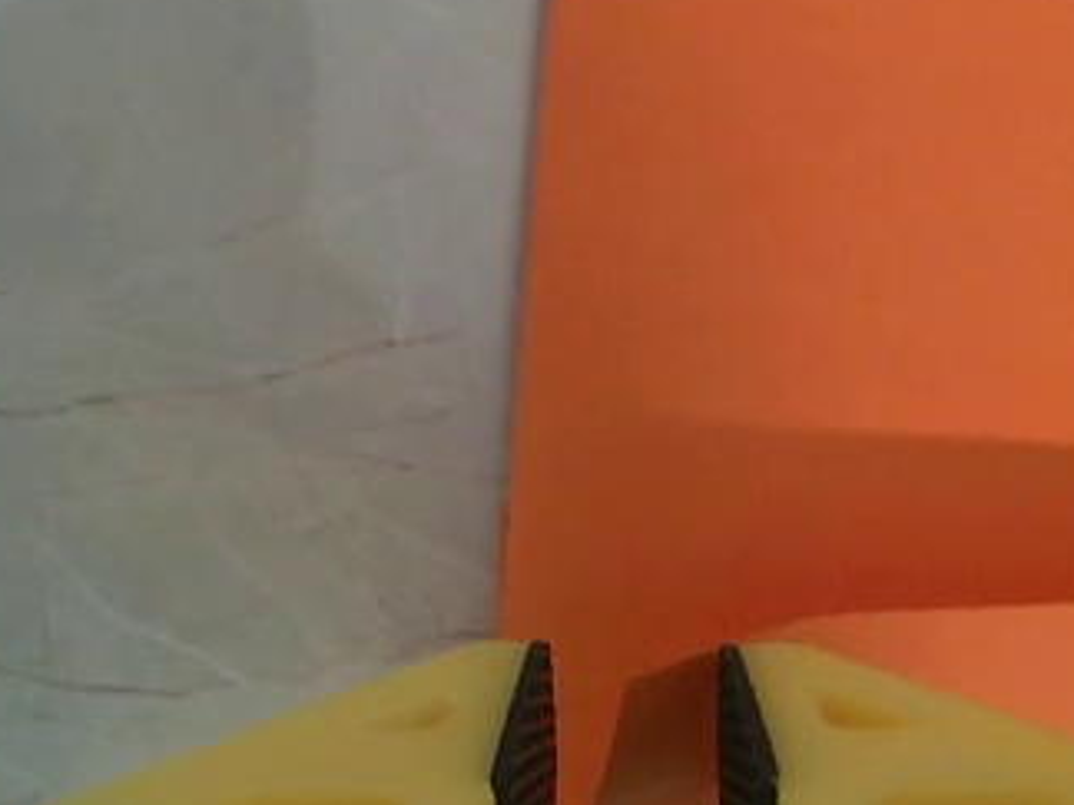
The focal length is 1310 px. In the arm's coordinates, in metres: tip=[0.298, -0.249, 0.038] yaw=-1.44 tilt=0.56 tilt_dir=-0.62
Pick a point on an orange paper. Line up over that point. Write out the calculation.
Orange paper: at (1022, 180)
Where the gripper would land: (538, 616)
Gap right in the picture ~ 0.049 m
Gap up in the picture ~ 0.037 m
Picture right, in the arm's axes = (cos(yaw), sin(yaw)) = (cos(-1.44), sin(-1.44)) = (0.130, -0.991)
Picture up, in the arm's axes = (-sin(yaw), cos(yaw)) = (0.991, 0.130)
Move = gap right * picture right + gap up * picture up = 0.049 * (0.130, -0.991) + 0.037 * (0.991, 0.130) = (0.043, -0.044) m
Target = tip + move = (0.298, -0.249) + (0.043, -0.044) = (0.341, -0.293) m
Distance to move = sqrt(0.043**2 + (-0.044)**2) = 0.062 m
Lined up before the move (within 0.02 m)? 0.062 >= 0.02, so no
